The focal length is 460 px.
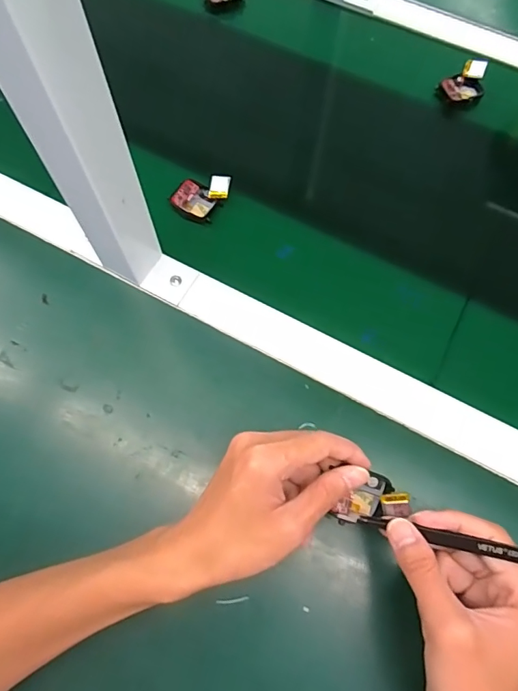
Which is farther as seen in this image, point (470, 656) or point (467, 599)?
point (467, 599)

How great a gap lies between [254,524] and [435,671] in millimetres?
130

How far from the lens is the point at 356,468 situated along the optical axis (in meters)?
0.306

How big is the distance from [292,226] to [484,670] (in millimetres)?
353

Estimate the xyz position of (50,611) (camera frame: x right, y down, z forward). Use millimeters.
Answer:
(-125, 158, 271)

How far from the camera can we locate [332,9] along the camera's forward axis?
22.14 inches

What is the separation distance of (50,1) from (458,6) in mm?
619

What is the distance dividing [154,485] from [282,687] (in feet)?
0.537

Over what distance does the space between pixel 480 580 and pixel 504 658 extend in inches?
1.90

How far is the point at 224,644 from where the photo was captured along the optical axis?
0.322 m

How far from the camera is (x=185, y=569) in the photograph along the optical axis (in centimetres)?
27.8

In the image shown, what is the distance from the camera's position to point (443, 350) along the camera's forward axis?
400mm

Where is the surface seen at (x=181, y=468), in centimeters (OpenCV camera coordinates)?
(-6.1, 9.7, 35.9)

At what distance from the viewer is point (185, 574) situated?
27.7cm

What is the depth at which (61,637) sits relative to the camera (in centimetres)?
28.1

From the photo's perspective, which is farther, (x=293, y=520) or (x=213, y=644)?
(x=213, y=644)

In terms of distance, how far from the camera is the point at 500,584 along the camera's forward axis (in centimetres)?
27.7

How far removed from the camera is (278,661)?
317mm

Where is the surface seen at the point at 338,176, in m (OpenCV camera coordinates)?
(0.152, -0.325, 0.877)

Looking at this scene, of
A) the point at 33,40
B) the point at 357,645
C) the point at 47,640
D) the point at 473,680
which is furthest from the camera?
the point at 357,645

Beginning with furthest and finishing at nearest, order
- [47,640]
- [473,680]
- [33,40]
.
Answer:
[47,640] > [473,680] > [33,40]

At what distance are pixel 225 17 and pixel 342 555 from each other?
0.612 m
